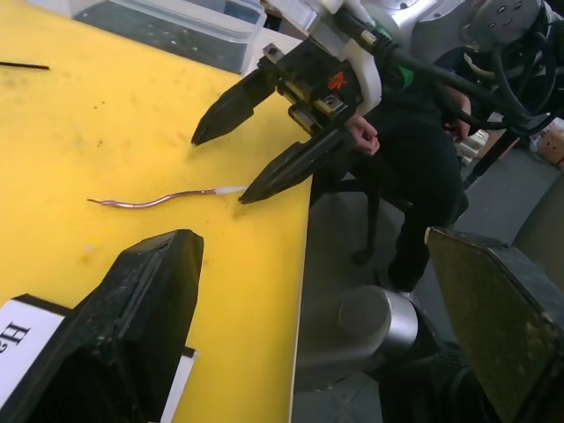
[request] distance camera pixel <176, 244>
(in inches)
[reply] Somewhere near 3.2 in.
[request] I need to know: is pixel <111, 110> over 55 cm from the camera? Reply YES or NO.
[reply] NO
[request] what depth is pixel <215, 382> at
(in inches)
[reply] Estimated at 6.4 in.
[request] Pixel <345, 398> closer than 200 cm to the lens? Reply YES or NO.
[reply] YES
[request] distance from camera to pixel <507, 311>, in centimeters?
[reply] Approximately 6.7 cm.
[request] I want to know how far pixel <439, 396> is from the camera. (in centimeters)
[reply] That's 26.8 cm.
